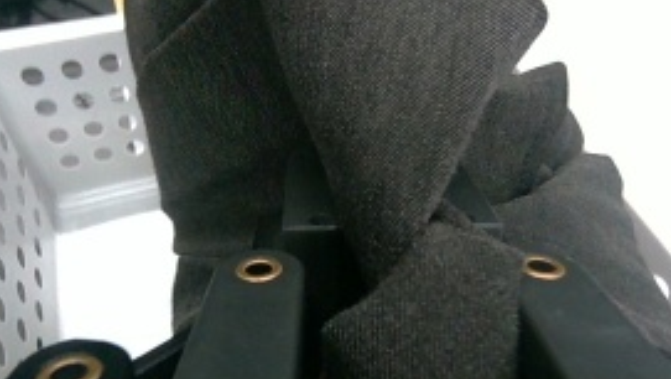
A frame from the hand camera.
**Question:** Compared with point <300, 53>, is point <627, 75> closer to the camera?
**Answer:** Nope

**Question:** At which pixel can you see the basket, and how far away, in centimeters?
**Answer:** <3, 234>, 17.9 cm

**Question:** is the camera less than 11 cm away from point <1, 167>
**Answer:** Nope

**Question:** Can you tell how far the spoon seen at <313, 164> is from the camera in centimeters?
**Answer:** Not in frame

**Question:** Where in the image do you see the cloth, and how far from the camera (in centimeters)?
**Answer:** <399, 216>, 8.1 cm

